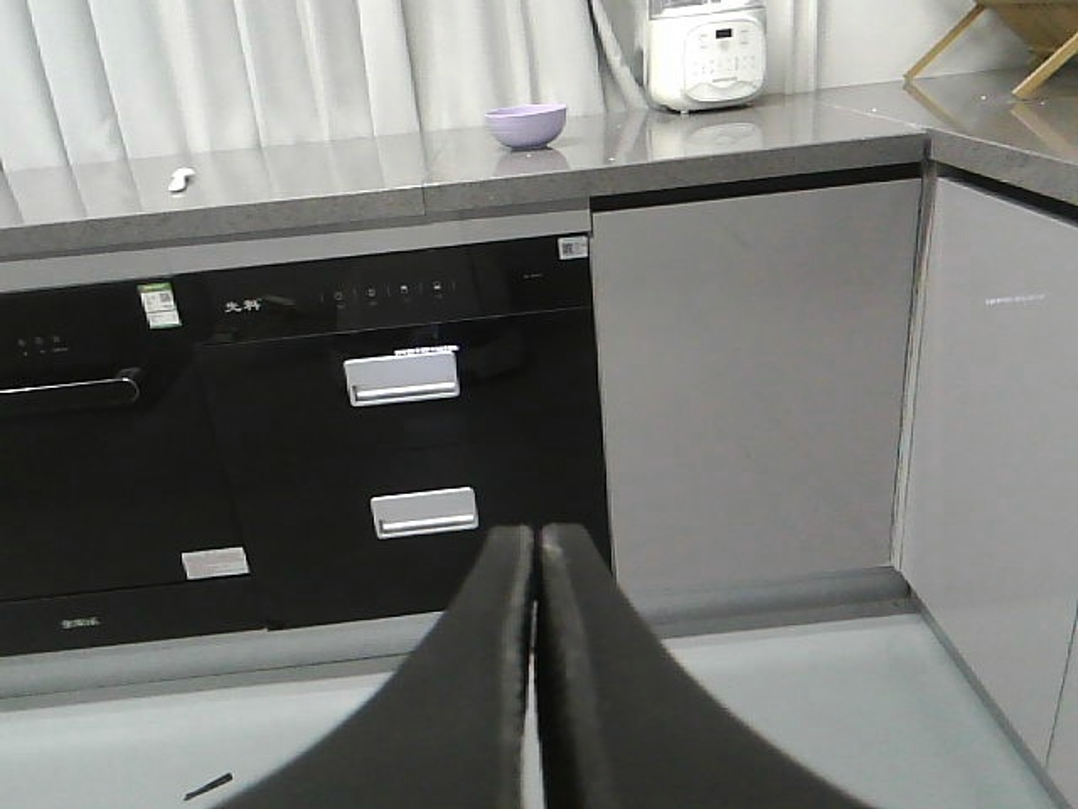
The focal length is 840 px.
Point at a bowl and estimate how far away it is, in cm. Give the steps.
Pixel: (526, 125)
Endpoints: (489, 130), (565, 125)
Size in the image = sqrt((565 - 489)^2 + (130 - 125)^2) = 76 px
Physical size ≈ 11.8 cm
Distance = focal length * physical size / size in the image = 840 * 11.8 / 76 = 130.4 cm
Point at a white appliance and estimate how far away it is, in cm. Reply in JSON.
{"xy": [704, 51], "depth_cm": 147.0}
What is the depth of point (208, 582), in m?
1.382
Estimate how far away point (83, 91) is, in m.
1.664
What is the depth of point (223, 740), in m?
1.358
